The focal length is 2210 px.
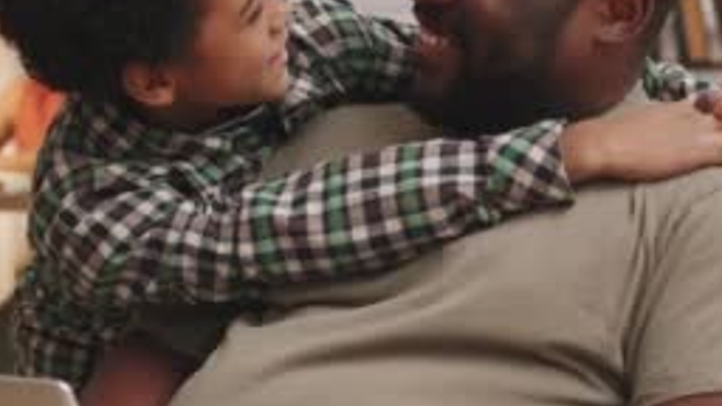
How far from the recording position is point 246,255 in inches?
59.6

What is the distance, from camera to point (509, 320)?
1.47m

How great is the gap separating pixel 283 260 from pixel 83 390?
27cm

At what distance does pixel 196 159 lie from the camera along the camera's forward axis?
166 cm

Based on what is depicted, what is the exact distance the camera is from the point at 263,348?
4.99ft

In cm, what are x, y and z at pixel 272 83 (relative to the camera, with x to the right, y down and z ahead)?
(-7, -9, 163)

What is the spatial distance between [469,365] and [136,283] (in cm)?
25

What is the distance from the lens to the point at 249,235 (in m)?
1.52

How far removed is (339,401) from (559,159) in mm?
217

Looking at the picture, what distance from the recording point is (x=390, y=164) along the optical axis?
150 centimetres

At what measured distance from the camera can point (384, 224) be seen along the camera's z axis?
1.49 metres

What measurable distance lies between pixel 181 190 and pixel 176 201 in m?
0.07

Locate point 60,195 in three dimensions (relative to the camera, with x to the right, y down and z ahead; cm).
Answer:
(-22, -1, 163)

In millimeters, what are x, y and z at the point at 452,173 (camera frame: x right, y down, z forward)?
(61, -20, 1483)

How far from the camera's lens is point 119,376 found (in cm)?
161

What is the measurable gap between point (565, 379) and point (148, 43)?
0.38m

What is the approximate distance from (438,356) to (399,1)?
4.90 m

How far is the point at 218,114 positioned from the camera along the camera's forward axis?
168 centimetres

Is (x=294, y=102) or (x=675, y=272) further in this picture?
(x=294, y=102)
